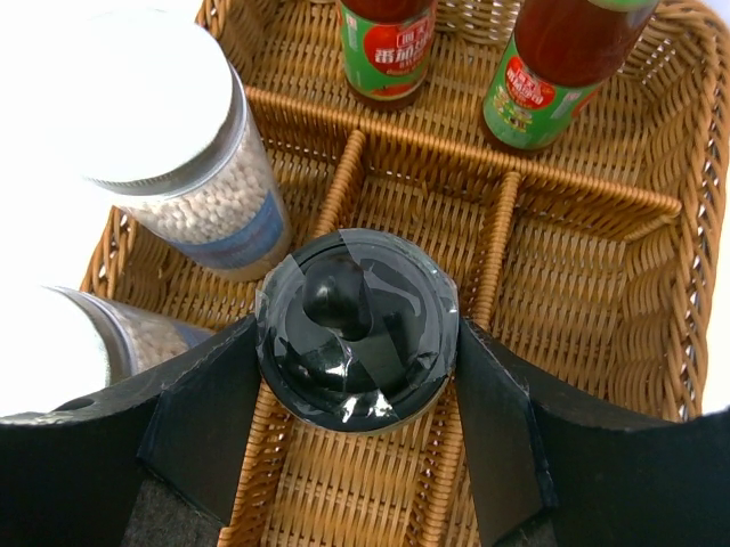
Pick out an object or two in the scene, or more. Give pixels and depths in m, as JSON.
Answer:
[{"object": "held bottle", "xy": [343, 301], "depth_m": 0.094}, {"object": "basket", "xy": [667, 218], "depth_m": 0.232}]

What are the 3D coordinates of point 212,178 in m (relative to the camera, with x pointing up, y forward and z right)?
(0.029, 0.141, -0.051)

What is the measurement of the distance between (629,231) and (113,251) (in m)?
0.280

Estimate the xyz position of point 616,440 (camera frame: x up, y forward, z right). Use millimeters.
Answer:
(-18, 47, 26)

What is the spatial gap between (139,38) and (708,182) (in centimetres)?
25.7

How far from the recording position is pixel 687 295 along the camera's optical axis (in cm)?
21.5

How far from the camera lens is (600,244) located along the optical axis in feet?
0.905

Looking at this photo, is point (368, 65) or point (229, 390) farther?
point (368, 65)

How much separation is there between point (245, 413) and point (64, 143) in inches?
3.53

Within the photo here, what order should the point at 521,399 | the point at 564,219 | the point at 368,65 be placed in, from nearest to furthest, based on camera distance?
the point at 521,399 < the point at 368,65 < the point at 564,219

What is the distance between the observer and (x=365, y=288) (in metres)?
0.107

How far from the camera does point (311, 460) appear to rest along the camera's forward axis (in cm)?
24.6

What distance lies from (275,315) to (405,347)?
1.53 inches

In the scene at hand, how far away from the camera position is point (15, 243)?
0.275m

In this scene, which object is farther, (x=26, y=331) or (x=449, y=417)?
(x=449, y=417)

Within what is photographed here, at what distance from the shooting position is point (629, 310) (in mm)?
255

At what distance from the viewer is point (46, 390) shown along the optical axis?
0.355 feet

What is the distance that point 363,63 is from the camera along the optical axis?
0.245 meters
